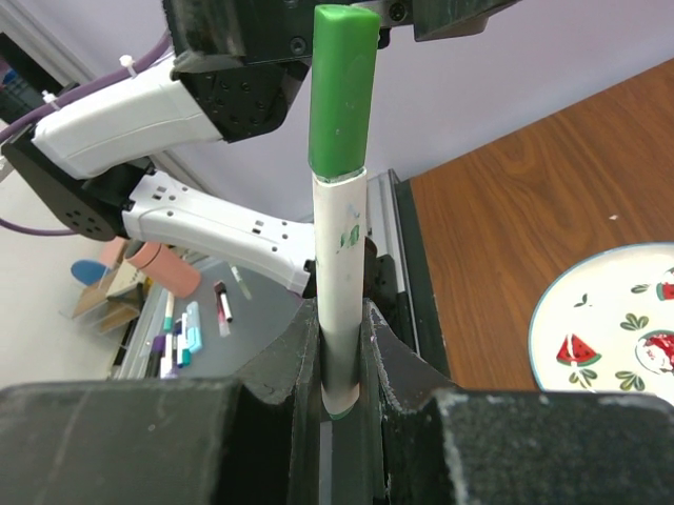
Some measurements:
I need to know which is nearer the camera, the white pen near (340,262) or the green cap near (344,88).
The green cap sits closer.
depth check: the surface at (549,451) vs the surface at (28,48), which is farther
That's the surface at (28,48).
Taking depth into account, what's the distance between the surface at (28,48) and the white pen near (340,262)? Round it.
Close to 26 inches.
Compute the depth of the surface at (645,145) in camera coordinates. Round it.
I'd estimate 19 inches.
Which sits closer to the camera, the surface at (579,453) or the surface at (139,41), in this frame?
The surface at (579,453) is nearer.
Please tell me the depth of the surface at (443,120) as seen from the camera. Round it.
26 inches from the camera.
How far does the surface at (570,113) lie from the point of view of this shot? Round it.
Its depth is about 23 inches.
